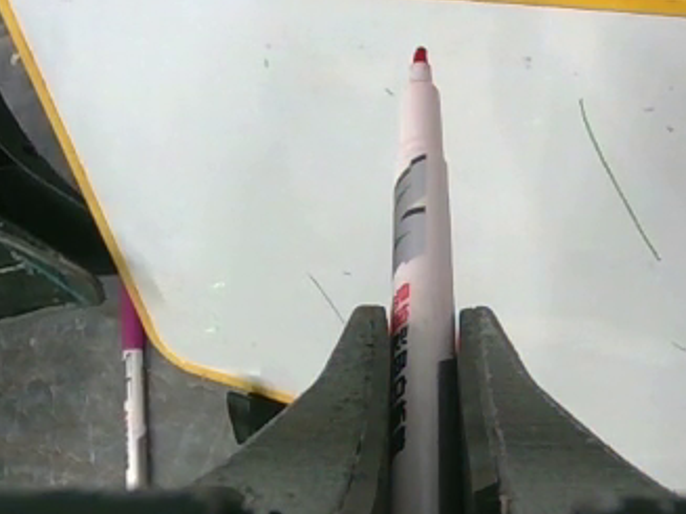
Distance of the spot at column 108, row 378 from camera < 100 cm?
Yes
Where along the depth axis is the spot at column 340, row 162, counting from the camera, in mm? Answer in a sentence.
Looking through the camera, the spot at column 340, row 162 is about 305 mm away.
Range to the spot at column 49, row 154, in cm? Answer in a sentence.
The camera sees the spot at column 49, row 154 at a depth of 56 cm.
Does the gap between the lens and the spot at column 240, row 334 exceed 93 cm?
No
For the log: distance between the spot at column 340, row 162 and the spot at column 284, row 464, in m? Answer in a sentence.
The estimated distance from the spot at column 284, row 464 to the spot at column 340, row 162 is 0.23 m.
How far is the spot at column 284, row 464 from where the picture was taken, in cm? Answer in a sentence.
The camera sees the spot at column 284, row 464 at a depth of 9 cm.
